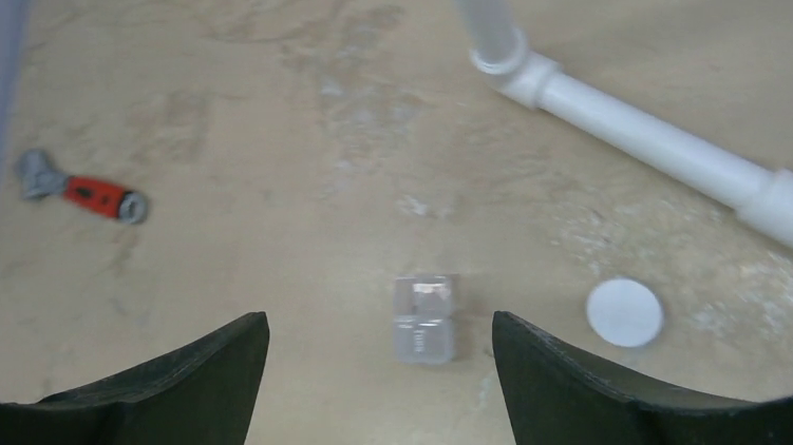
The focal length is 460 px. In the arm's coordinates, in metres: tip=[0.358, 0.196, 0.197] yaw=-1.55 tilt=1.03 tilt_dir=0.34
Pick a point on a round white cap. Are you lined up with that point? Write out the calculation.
Round white cap: at (626, 317)
Spot straight below the gripper: (505, 301)
Offset right in the image ≈ 0.072 m
Offset up in the image ≈ -0.009 m
Image right, in the arm's axes = (cos(yaw), sin(yaw)) = (cos(-1.55), sin(-1.55)) = (0.021, -1.000)
Image up, in the arm's axes = (-sin(yaw), cos(yaw)) = (1.000, 0.021)
Move = offset right × image right + offset up × image up = 0.072 × (0.021, -1.000) + (-0.009) × (1.000, 0.021) = (-0.007, -0.072) m
Goal = tip + move = (0.358, 0.196) + (-0.007, -0.072) = (0.351, 0.124) m
Length of the move = √((-0.007)² + (-0.072)²) = 0.072 m
Lined up (within 0.02 m)? 0.072 ≥ 0.02, so no
